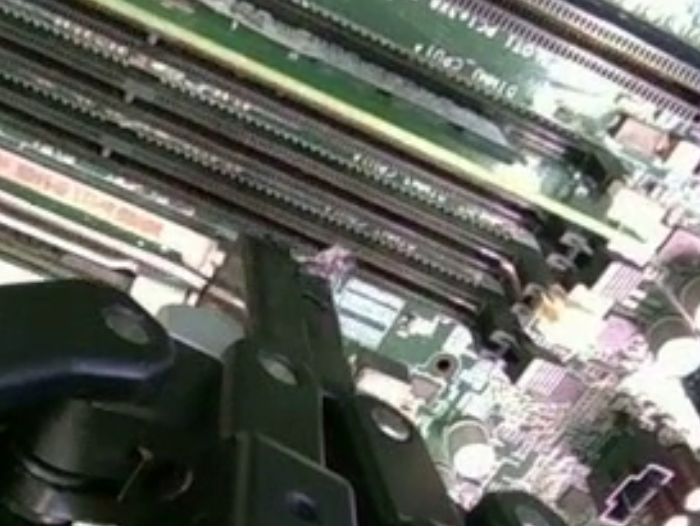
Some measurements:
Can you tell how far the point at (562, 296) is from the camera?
173 millimeters
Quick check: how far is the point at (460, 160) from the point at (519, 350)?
46 millimeters
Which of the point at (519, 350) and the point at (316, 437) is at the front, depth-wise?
the point at (316, 437)
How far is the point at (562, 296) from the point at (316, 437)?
74 millimeters
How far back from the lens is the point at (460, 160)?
140 millimeters
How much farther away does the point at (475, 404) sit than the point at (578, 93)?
28 millimeters
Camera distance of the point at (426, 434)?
202 millimeters
